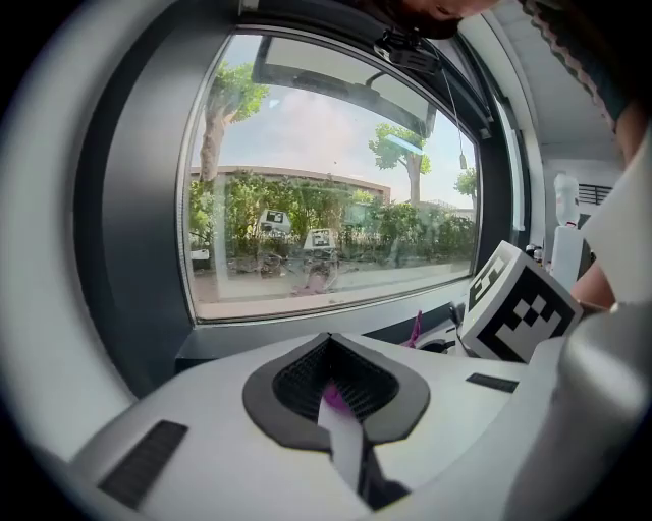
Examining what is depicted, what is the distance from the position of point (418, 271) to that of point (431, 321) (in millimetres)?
136

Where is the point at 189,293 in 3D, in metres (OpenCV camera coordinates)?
(-0.198, 0.049, 0.177)

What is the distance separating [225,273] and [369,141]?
0.36m

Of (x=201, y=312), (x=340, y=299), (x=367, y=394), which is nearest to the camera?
(x=367, y=394)

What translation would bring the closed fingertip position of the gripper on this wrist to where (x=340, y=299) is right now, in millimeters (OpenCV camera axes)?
(17, 23, 175)

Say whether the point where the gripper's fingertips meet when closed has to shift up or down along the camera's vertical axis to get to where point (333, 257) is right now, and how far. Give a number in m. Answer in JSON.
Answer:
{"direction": "up", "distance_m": 0.056}

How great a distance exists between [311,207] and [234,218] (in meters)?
0.12

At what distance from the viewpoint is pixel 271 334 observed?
0.19 meters

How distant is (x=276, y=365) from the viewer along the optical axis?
6.1cm

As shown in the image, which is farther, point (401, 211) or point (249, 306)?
point (401, 211)

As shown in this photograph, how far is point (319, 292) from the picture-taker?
10.74 inches

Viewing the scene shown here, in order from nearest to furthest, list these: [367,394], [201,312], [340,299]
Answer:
[367,394], [201,312], [340,299]

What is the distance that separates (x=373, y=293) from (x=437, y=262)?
246mm

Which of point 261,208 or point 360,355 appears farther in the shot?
point 261,208

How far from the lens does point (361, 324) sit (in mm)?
223

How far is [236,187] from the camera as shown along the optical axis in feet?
0.65

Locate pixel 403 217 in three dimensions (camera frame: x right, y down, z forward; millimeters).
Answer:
(173, -96, 320)

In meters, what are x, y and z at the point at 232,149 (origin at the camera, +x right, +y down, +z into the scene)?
(-0.144, -0.169, 0.183)

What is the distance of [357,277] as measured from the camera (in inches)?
11.73

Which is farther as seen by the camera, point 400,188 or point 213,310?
point 400,188

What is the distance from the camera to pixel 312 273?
26.6 centimetres

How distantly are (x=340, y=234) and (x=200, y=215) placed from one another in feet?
0.76

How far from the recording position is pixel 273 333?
192 millimetres

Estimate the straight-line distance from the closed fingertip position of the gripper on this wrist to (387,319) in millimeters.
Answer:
162

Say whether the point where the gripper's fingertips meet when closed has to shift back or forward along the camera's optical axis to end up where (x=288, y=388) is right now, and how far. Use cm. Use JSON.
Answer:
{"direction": "back", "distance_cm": 5.1}

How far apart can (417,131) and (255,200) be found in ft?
1.42

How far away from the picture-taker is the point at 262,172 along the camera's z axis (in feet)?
0.68
